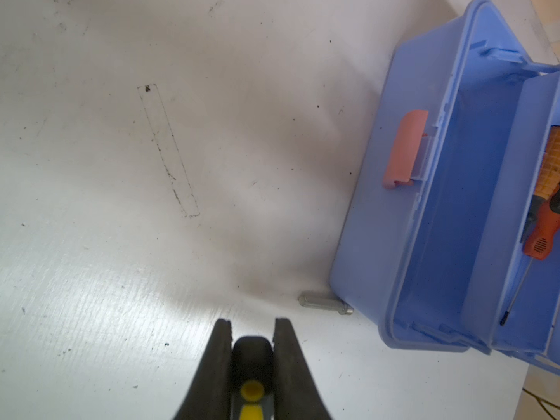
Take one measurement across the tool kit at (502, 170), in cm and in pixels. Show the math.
Actual span ≈ 24.9 cm
Endpoints: (470, 347), (525, 52)
Span in pixels = √((525 − 470)² + (347 − 52)²) = 300 px
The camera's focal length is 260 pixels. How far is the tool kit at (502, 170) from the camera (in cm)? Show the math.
Distance = focal length × actual span / span in pixels = 260 × 24.9 / 300 = 21.6 cm
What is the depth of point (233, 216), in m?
0.206
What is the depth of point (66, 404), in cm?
16.8
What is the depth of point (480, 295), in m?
0.217
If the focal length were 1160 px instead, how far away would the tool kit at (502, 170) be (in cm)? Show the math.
Distance = focal length × actual span / span in pixels = 1160 × 24.9 / 300 = 96.3 cm
